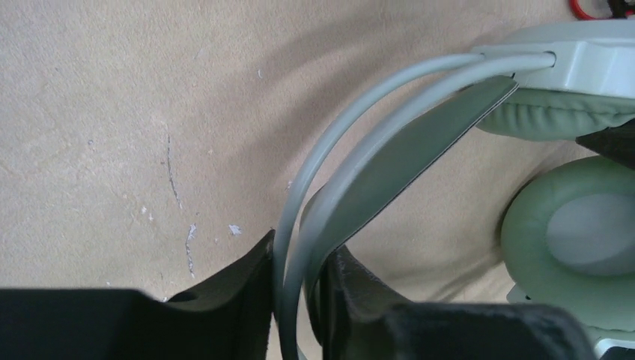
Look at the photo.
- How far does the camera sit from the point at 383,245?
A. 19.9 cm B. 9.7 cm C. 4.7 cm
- A
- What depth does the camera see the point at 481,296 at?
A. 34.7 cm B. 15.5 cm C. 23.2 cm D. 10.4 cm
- C
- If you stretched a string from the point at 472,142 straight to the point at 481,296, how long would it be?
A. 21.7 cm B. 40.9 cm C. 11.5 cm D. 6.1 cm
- C
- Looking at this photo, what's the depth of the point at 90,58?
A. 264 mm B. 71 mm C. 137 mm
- C
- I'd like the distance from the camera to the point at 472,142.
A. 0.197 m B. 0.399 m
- A
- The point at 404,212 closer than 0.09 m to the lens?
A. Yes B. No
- B
